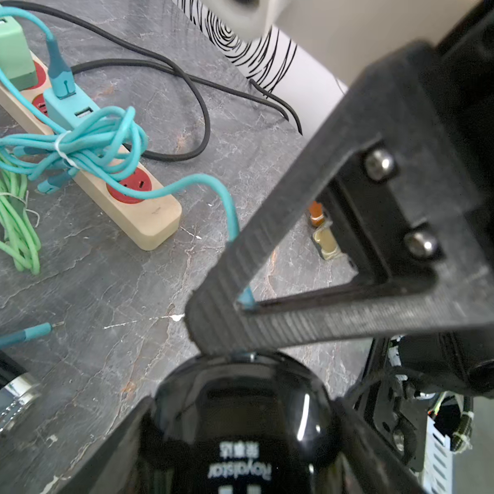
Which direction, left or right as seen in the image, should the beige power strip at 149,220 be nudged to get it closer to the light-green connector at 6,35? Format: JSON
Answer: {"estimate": "left"}
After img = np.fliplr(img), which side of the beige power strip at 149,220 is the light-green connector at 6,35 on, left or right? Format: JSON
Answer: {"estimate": "right"}
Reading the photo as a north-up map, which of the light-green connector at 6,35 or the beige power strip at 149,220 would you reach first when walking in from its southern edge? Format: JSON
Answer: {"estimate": "the beige power strip"}
